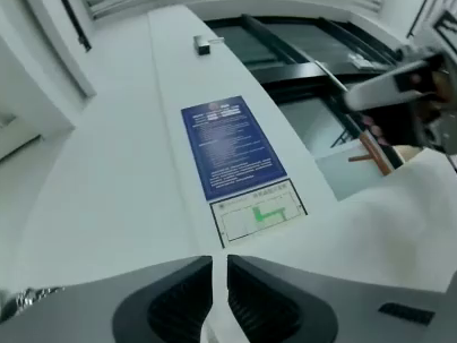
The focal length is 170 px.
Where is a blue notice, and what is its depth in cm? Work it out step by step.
Position in the image: (235, 157)
Edge pixels: (194, 155), (262, 134)
Apparent size = sqrt((262 - 194)^2 + (155 - 134)^2) = 71 px
True size: about 28.7 cm
Depth = focal length * true size / apparent size = 170 * 28.7 / 71 = 68.7 cm
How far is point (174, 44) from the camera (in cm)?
112.5
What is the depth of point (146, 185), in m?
0.60
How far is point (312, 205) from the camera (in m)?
0.55
